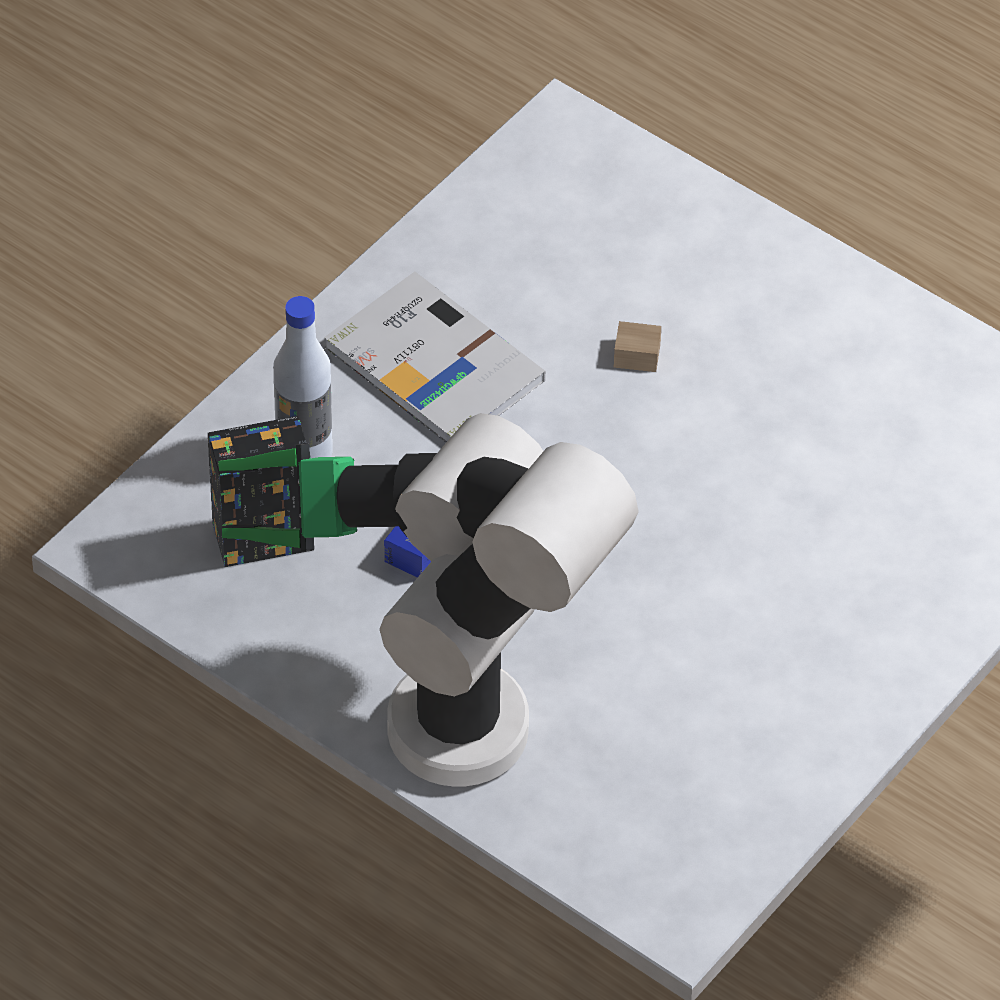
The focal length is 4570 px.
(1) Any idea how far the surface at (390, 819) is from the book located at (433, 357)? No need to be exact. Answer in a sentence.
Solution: As the crow flies, the surface at (390, 819) to the book located at (433, 357) is 0.8 m.
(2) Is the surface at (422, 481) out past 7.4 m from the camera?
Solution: No
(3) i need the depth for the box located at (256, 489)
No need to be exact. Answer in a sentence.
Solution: The photo places the box located at (256, 489) at a depth of 4.7 m.
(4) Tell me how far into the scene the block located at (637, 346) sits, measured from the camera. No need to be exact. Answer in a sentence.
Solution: Seen from the camera, the block located at (637, 346) lies at a depth of 4.9 m.
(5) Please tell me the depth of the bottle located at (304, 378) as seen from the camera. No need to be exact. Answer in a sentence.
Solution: The depth of the bottle located at (304, 378) is 4.7 m.
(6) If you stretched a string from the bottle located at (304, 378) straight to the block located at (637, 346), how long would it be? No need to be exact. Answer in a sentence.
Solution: The direct distance between the bottle located at (304, 378) and the block located at (637, 346) works out to 0.4 m.
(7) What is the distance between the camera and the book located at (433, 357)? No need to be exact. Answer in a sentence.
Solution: In this image, the depth of the book located at (433, 357) is roughly 4.9 m.
